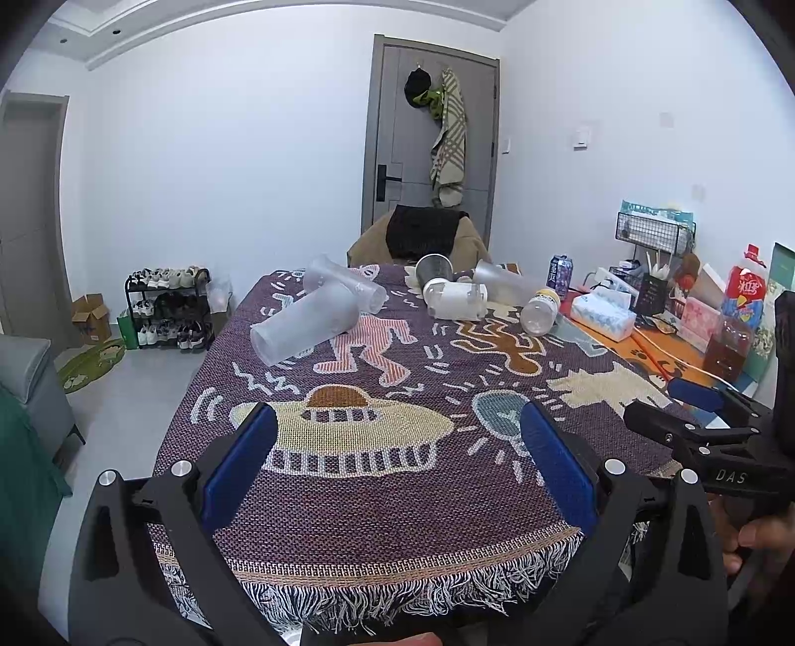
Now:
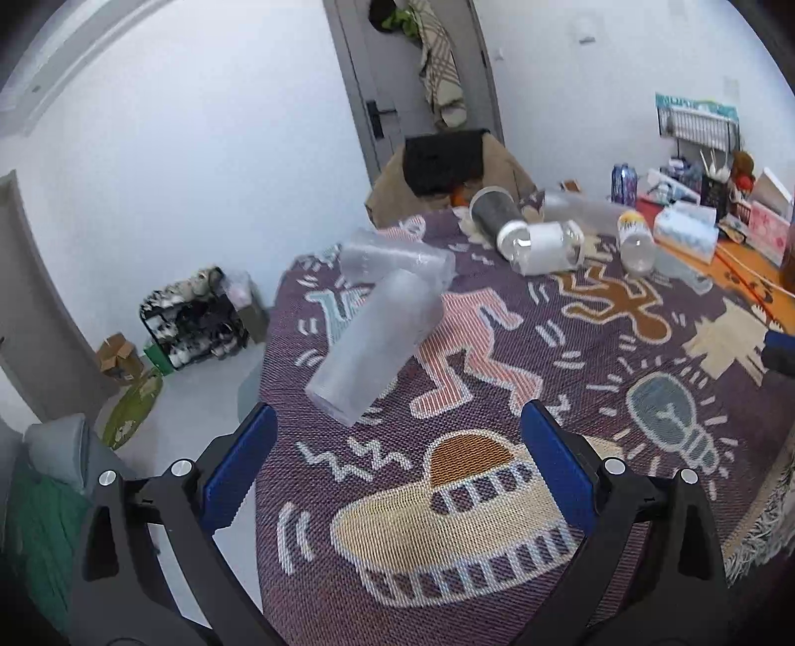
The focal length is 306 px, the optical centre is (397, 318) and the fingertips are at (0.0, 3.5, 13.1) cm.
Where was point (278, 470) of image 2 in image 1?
[214, 370]
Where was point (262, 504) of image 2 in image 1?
[195, 383]
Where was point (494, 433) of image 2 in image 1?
[361, 389]
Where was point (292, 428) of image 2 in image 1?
[233, 354]
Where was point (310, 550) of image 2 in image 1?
[213, 415]
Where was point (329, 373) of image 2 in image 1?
[269, 324]
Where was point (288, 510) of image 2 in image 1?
[210, 391]
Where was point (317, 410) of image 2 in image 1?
[253, 352]
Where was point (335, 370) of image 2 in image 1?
[273, 323]
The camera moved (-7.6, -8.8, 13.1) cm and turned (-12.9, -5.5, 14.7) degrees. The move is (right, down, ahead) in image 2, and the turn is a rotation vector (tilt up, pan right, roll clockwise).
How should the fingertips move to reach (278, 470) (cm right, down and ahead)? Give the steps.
In image 1: (214, 370)
Lens distortion: large, but it mostly cancels out here
With the camera's turn undone = (214, 370) rotated by (12.9, 5.5, -14.7) degrees = (265, 338)
Parallax in y = 338 − 470 = -132 px
Pixels from centre = 338 − 318 = 20 px
Depth = (focal length × move down − pixels from centre × move ahead) ÷ parallax = (306 × (-8.8) − 20 × 13.1) ÷ (-132) = (-2692.8 − 262) ÷ (-132) = -2954.8 ÷ (-132) = 22.4 cm
Right of the camera ≈ -10.2 cm
Down from the camera ≈ 13.1 cm
Offset = (right, down, depth) − fingertips = (-10.2, 13.1, 22.4) − (0.0, 3.5, 13.1) = (-10.2, 9.6, 9.3) cm
Would the fingertips close on that exact spot? no
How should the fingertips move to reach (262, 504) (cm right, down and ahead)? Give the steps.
In image 1: (195, 383)
Lens distortion: too large to triangulate
Depth ≈ 19.4 cm
Right of the camera ≈ -10.9 cm
Down from the camera ≈ 14.9 cm
Offset = (right, down, depth) − fingertips = (-10.9, 14.9, 19.4) − (0.0, 3.5, 13.1) = (-10.9, 11.4, 6.3) cm
Would the fingertips close on that exact spot? no
